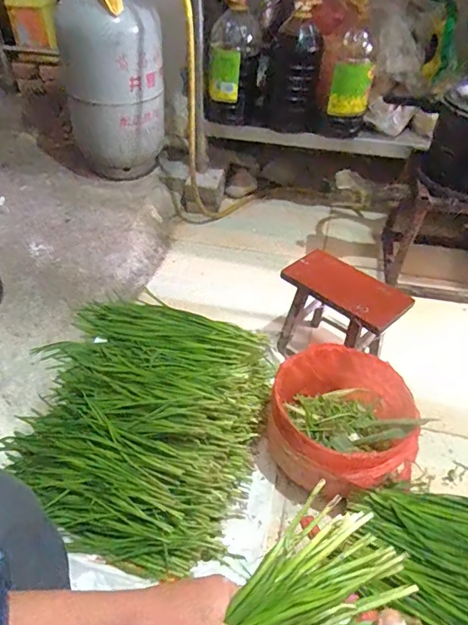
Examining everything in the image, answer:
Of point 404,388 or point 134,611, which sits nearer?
point 134,611

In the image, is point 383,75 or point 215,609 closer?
point 215,609

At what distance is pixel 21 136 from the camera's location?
1.996 meters

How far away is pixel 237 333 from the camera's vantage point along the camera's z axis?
122.5 centimetres

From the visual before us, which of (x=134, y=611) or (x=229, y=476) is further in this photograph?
(x=229, y=476)

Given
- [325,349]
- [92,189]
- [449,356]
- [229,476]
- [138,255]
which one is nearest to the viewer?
[229,476]

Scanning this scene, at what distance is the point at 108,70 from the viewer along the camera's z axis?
4.900 feet

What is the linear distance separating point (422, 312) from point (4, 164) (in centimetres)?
163.4

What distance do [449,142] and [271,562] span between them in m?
1.160

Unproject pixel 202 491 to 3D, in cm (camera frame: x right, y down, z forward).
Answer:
(-6.1, 33.9, 84.5)

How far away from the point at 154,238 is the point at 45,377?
2.206 feet

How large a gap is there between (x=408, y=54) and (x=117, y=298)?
4.144 ft

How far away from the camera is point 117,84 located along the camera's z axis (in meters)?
1.477

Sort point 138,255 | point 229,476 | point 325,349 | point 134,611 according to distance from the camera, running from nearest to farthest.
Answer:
point 134,611 < point 229,476 < point 325,349 < point 138,255

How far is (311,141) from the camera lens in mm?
1583

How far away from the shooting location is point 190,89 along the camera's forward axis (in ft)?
5.181

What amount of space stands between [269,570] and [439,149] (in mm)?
1213

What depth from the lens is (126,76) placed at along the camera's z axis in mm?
1435

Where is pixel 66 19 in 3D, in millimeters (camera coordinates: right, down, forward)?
(-541, -932, 1528)

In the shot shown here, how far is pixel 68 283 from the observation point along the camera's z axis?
52.74 inches

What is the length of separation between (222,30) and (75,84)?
567 millimetres

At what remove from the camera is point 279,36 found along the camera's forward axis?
1480mm

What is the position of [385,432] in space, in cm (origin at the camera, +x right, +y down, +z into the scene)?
(29.8, 23.8, 90.4)
